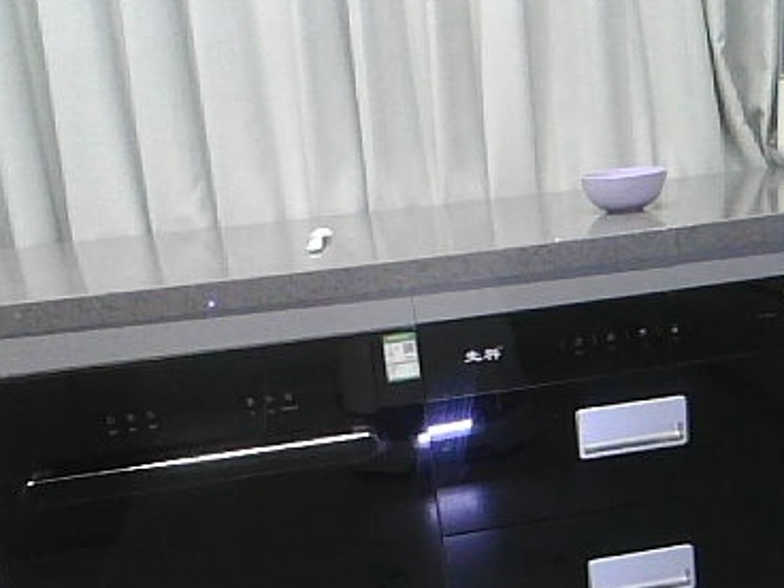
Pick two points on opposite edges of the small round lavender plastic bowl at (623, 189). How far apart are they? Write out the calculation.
Physical size ≈ 11.1 cm
Edges: (584, 189), (659, 189)
Size in pixels = 659 - 584 = 75 px
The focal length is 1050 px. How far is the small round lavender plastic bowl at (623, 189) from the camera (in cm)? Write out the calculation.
Depth = focal length × physical size / size in pixels = 1050 × 11.1 / 75 = 155.4 cm
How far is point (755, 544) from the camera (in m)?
1.607
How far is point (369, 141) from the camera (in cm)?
191.3
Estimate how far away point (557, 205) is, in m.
1.782
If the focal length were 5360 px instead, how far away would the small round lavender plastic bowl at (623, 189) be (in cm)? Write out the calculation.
Depth = focal length × physical size / size in pixels = 5360 × 11.1 / 75 = 793.3 cm
